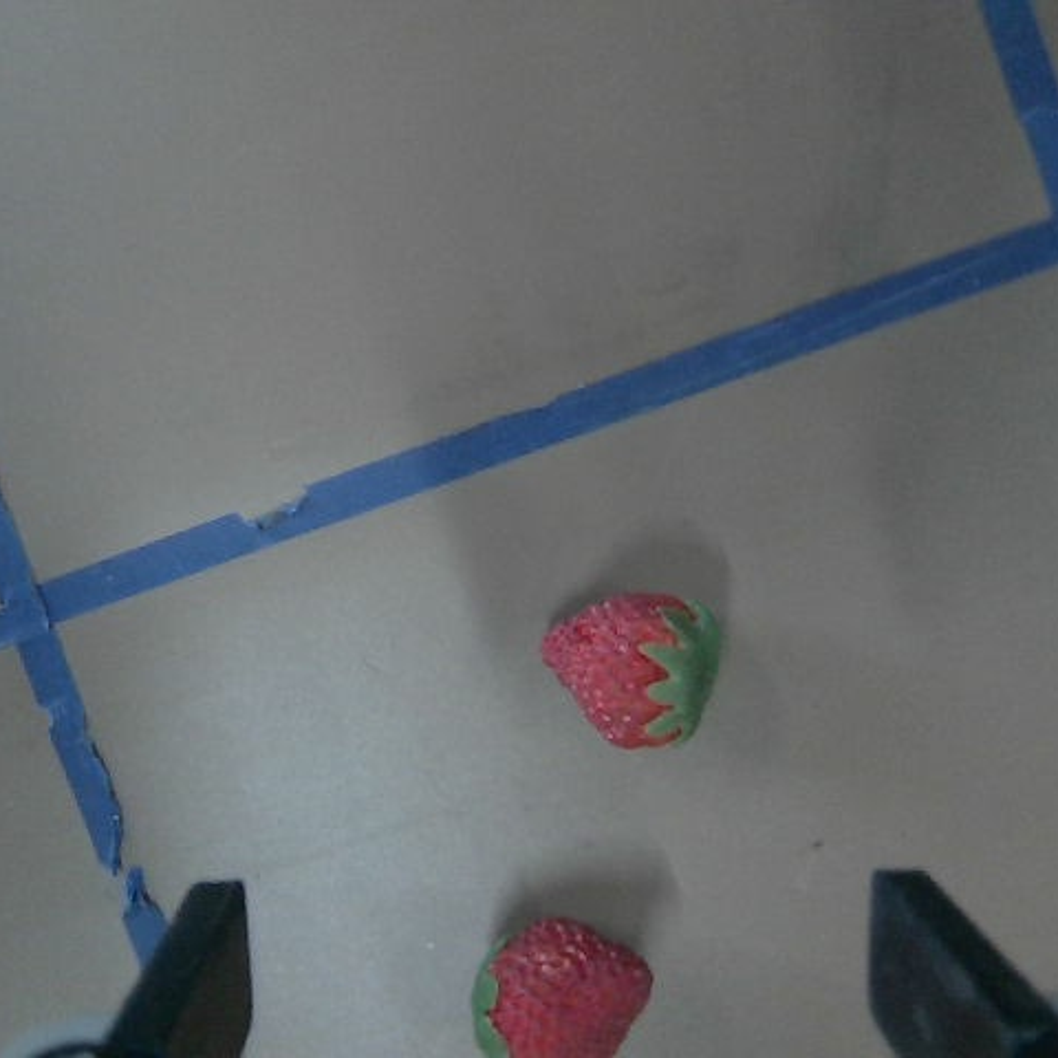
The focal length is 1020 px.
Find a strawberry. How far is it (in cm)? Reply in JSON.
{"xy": [563, 992], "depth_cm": 21.0}
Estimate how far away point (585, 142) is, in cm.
21.6
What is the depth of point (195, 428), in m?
0.226
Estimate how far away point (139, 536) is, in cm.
22.9
